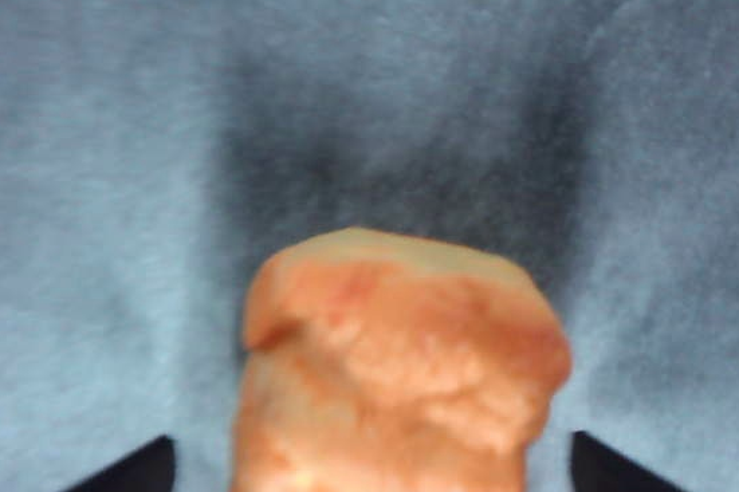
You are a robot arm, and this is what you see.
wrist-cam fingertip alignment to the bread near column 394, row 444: 0.00 m to the right, then 0.02 m up.
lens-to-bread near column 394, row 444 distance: 0.09 m.
